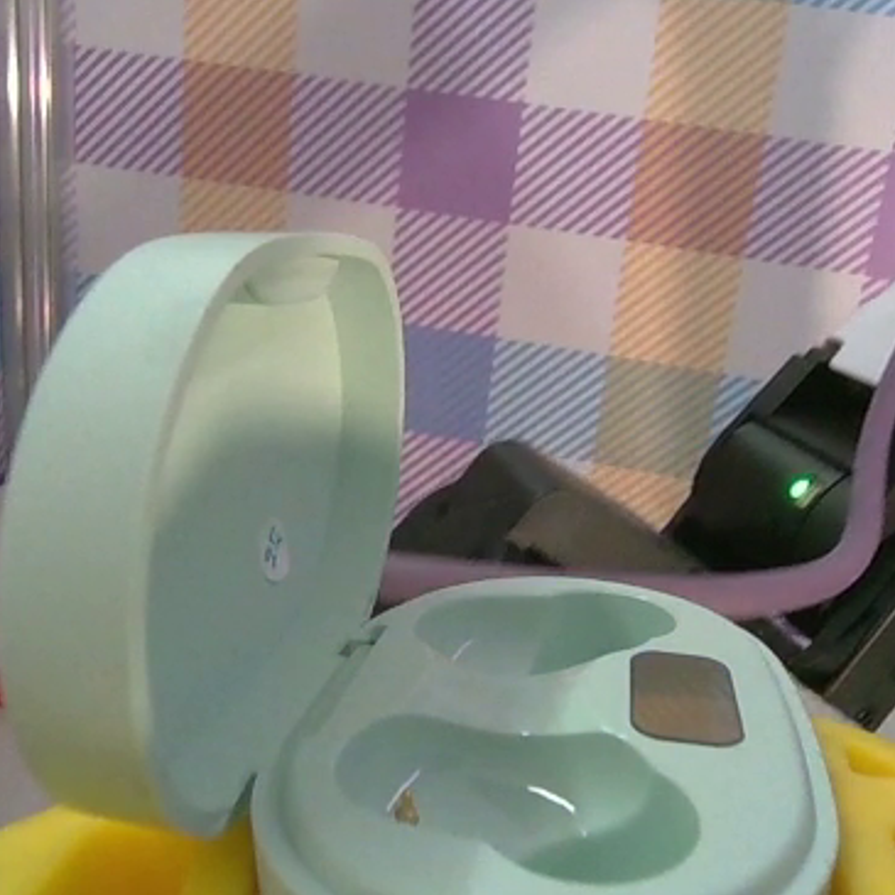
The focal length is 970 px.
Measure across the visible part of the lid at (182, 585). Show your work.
True size: about 3.7 cm
Opposite edges: (136, 819), (253, 235)
Size in pixels = sqrt((253 - 136)^2 + (819 - 235)^2) = 596 px
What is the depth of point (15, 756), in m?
0.467
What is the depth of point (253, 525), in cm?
8.1
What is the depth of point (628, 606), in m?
0.096
